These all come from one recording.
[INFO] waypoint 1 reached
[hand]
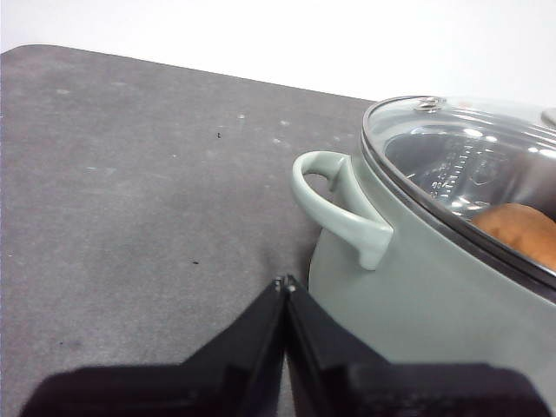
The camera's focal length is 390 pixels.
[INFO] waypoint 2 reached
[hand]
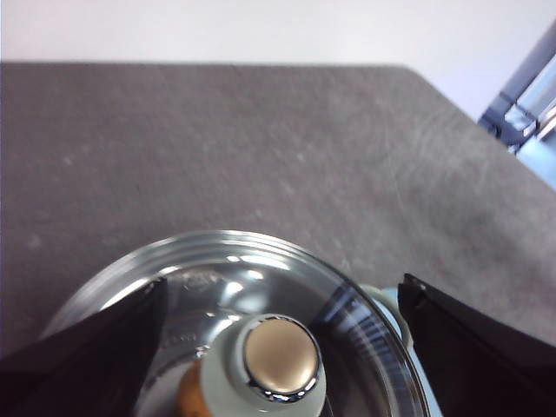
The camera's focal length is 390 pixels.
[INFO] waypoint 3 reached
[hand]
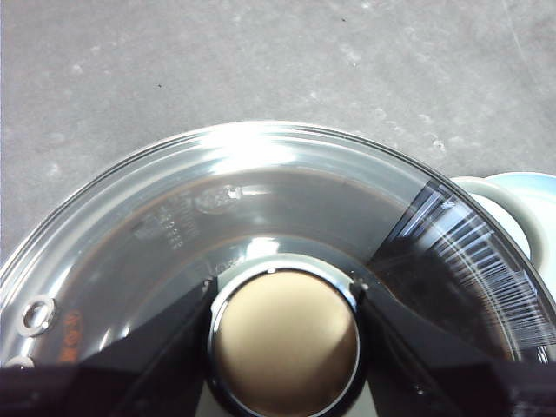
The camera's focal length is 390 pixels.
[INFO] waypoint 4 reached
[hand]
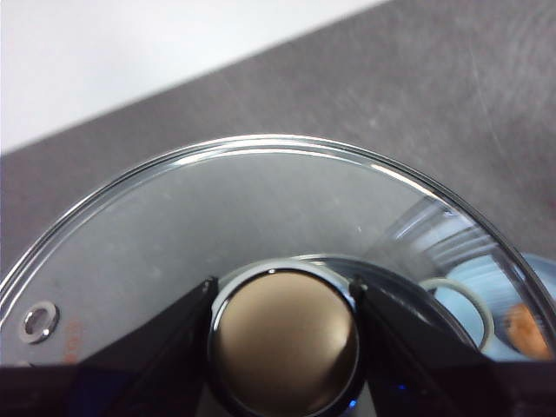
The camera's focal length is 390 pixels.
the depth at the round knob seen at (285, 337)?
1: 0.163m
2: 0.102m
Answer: 2: 0.102m
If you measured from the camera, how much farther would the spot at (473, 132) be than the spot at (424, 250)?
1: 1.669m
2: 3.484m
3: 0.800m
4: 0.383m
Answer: 4: 0.383m
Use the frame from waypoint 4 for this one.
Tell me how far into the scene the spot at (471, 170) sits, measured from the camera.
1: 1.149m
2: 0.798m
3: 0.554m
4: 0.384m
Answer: 3: 0.554m
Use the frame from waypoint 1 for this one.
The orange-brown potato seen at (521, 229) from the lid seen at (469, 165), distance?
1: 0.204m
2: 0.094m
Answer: 2: 0.094m
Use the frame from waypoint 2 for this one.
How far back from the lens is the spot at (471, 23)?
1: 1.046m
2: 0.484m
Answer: 1: 1.046m
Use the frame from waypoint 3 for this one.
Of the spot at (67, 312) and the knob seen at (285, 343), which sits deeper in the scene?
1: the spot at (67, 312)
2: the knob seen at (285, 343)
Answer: 1: the spot at (67, 312)
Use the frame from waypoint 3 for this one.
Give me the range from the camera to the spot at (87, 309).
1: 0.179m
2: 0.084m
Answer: 1: 0.179m
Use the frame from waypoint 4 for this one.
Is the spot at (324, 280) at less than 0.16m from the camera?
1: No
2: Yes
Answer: 2: Yes
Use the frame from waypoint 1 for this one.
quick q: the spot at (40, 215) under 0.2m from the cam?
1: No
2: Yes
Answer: 1: No
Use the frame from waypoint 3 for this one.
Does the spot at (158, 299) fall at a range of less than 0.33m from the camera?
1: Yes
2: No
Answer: 1: Yes
